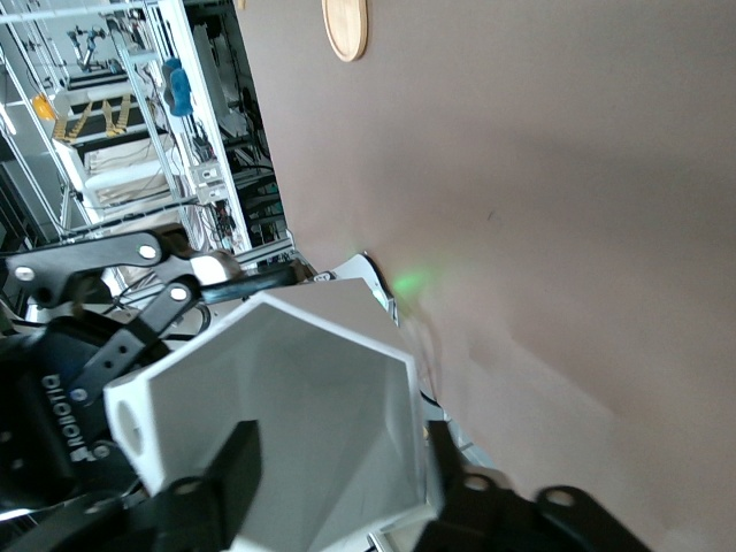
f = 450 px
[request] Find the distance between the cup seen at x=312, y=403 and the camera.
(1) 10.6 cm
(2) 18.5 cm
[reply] (2)
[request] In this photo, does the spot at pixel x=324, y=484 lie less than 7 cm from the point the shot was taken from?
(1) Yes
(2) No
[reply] (2)
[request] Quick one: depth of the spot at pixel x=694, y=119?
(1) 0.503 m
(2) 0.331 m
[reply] (2)
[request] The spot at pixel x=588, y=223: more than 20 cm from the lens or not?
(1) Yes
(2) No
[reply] (1)
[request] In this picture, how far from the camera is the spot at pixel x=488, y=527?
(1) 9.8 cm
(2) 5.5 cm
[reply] (1)
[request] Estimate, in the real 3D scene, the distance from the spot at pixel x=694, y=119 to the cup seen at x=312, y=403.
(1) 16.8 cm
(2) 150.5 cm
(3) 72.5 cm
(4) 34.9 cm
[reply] (4)
